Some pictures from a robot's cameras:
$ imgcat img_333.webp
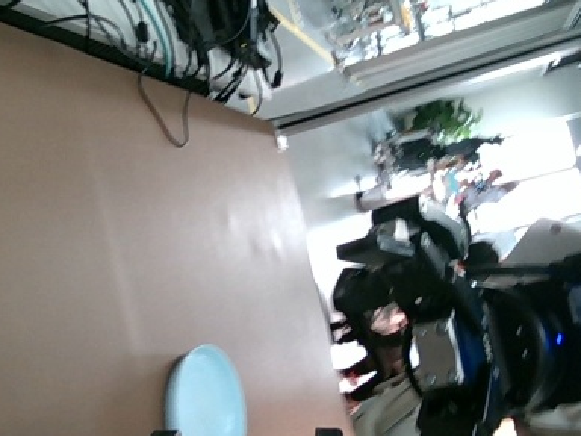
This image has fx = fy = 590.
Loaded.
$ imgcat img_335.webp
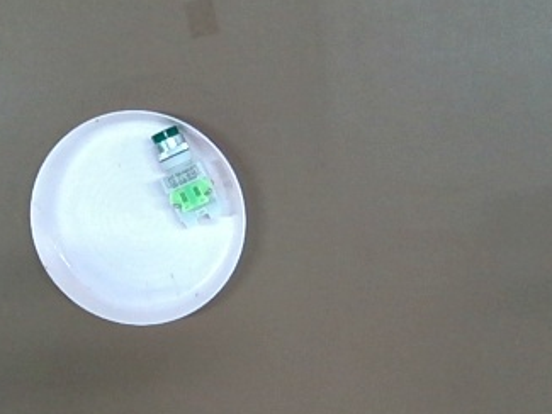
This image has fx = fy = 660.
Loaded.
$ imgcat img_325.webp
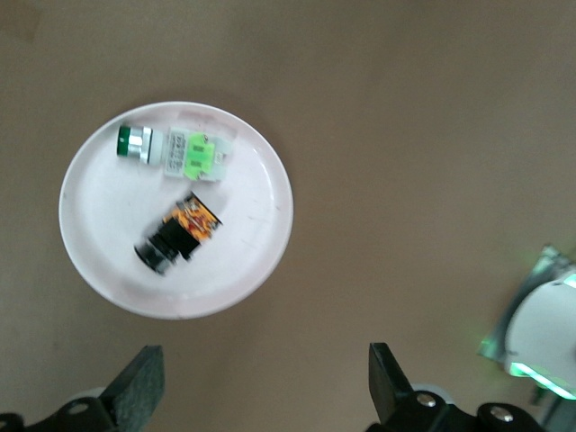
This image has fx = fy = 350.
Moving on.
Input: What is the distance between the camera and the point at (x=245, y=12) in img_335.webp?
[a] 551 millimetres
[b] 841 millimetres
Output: [a] 551 millimetres
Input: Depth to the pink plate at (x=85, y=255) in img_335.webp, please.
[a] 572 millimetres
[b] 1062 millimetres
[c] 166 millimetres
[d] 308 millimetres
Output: [a] 572 millimetres
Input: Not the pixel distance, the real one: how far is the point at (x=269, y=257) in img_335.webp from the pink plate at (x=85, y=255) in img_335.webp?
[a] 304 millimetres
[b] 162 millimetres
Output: [b] 162 millimetres
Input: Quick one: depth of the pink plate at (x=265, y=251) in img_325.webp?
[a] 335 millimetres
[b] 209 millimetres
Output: [a] 335 millimetres
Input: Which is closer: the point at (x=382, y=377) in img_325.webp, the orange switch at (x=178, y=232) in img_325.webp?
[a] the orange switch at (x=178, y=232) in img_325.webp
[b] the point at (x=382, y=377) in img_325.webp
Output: [b] the point at (x=382, y=377) in img_325.webp
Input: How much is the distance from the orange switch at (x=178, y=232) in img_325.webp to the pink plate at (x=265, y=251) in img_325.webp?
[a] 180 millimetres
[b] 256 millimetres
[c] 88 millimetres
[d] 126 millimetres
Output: [c] 88 millimetres
